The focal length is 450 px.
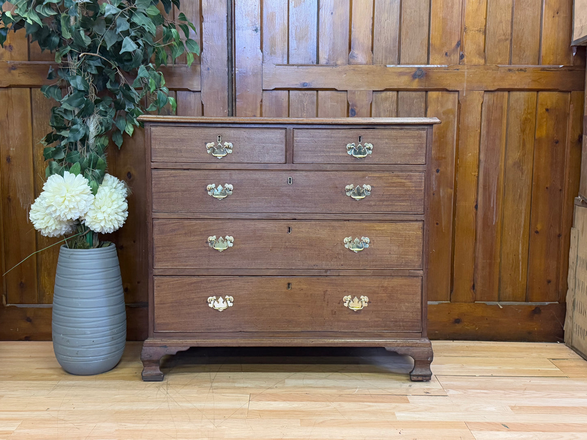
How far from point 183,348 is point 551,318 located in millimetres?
1779

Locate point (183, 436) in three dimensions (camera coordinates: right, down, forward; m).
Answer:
(-0.34, 0.68, 1.41)

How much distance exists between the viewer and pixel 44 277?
2.20 metres

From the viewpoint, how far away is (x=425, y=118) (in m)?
1.68

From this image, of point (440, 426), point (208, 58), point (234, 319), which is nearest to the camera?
point (440, 426)

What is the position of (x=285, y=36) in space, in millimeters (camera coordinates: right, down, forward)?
(-36, -861, 2131)

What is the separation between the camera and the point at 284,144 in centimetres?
171

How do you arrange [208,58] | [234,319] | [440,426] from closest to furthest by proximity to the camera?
[440,426]
[234,319]
[208,58]

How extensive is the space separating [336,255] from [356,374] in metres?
0.53

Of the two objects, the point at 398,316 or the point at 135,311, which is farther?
the point at 135,311

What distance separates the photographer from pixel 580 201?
2129mm

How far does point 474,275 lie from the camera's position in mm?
2252

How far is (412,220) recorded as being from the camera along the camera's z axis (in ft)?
5.70

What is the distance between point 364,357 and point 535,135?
4.41 ft

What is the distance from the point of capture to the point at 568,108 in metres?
2.17

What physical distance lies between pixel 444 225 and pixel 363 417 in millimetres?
1071

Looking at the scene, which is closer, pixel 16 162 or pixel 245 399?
pixel 245 399

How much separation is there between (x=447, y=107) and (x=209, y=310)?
1.44 metres

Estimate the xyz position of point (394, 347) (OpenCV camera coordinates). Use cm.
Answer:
(39, 50, 177)

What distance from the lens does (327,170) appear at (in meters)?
1.72

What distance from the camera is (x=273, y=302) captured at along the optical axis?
5.76 feet

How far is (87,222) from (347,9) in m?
1.49

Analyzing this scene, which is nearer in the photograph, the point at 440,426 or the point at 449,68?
the point at 440,426
